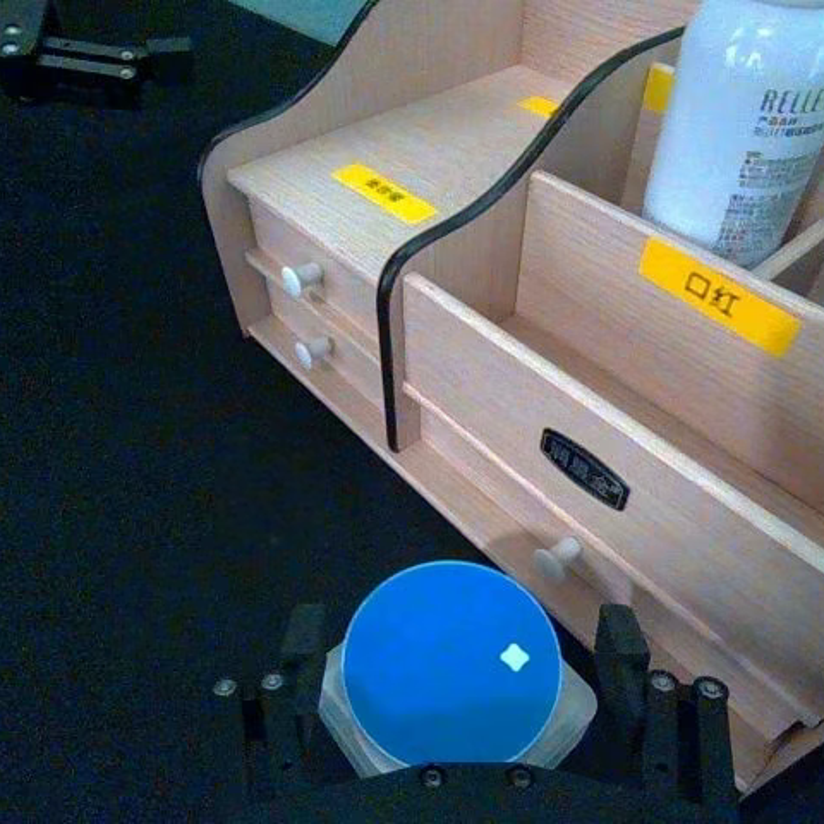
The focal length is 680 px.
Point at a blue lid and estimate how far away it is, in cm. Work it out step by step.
Location: (452, 651)
Opposite edges: (342, 666), (560, 658)
Apparent span = sqrt((560 - 342)^2 + (666 - 658)^2) = 218 px
Physical span: about 5.2 cm
Depth = focal length * physical span / apparent span = 680 * 5.2 / 218 = 16.2 cm
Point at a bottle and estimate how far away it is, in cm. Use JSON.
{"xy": [768, 67], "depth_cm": 16.4}
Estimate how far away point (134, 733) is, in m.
0.206
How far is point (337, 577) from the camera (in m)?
0.240
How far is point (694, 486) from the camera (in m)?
0.158
